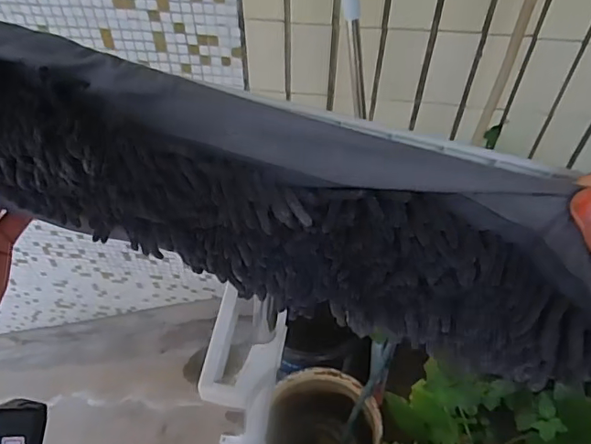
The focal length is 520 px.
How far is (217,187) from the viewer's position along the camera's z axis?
0.290 metres

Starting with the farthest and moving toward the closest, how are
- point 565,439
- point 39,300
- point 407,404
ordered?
point 39,300
point 407,404
point 565,439

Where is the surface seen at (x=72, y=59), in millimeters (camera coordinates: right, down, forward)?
(-129, -93, 305)

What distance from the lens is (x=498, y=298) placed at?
0.921 ft

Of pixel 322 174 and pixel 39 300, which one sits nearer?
pixel 322 174

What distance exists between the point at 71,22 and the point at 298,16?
43.5cm

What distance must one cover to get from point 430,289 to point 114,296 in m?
1.664

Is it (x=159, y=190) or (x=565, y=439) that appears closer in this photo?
(x=159, y=190)

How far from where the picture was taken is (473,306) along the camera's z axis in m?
0.289

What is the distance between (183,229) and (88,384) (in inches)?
73.42

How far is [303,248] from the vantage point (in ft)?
1.024

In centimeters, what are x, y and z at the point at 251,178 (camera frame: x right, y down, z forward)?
(-2.5, -2.3, 29.0)

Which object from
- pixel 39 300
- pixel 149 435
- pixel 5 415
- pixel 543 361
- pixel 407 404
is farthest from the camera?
pixel 39 300

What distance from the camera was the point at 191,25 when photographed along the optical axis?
1.006 m

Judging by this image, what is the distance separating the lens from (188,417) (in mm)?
1659

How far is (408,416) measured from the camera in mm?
1143

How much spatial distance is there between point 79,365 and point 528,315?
2.085 meters

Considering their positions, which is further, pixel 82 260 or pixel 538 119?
pixel 82 260

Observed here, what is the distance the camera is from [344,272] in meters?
0.307

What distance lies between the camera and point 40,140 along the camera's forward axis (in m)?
0.297

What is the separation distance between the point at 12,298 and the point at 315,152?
5.854 feet

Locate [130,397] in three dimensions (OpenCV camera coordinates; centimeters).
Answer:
(-60.3, 64.2, 183.1)

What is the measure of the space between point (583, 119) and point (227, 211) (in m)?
0.964
